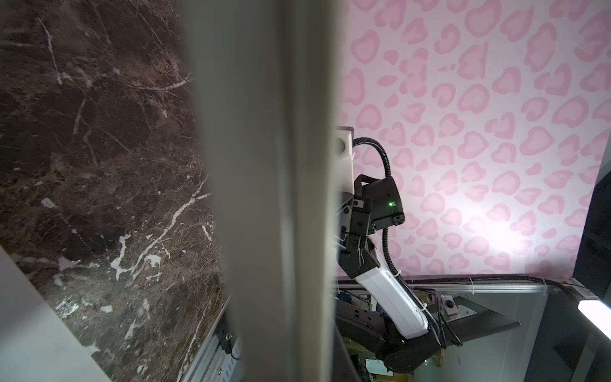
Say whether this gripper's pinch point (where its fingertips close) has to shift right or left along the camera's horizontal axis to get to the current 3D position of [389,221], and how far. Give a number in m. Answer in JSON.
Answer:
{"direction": "right", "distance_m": 0.140}

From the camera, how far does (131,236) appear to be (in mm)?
266

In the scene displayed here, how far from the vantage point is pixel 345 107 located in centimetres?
62.2

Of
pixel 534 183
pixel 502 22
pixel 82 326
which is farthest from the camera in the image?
pixel 534 183

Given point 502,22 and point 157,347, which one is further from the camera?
point 502,22

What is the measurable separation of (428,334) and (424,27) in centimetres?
65.4

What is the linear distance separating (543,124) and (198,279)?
92.5 centimetres

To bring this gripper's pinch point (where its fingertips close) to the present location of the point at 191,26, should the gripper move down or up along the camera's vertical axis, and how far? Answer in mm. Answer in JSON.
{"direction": "up", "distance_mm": 80}

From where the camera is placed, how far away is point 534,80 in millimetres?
553

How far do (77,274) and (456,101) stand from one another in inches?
32.05

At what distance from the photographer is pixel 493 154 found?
61.8 centimetres

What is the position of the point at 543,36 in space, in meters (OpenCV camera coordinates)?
(0.602, -0.354, 0.526)

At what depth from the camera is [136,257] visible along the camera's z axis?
0.27 meters

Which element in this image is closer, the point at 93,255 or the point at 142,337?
the point at 93,255

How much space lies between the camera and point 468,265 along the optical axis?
0.74 m

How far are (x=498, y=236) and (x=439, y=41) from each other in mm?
593

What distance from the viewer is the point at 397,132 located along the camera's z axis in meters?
0.63

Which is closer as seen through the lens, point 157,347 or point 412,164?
point 157,347

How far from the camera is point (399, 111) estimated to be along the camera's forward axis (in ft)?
2.00

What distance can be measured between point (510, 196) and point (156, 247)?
91.5cm

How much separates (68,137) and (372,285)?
0.43m

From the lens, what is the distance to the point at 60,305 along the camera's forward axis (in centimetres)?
19.7

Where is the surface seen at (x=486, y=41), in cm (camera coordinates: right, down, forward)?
(47.4, -35.2, 53.9)

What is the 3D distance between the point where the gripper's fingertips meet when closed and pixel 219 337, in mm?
421

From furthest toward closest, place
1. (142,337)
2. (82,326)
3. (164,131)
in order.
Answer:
1. (164,131)
2. (142,337)
3. (82,326)

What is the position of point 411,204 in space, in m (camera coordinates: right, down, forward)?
(0.363, 0.043, 0.689)

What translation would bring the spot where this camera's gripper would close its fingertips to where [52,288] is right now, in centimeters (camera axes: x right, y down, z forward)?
(-22.4, 3.3, 9.8)
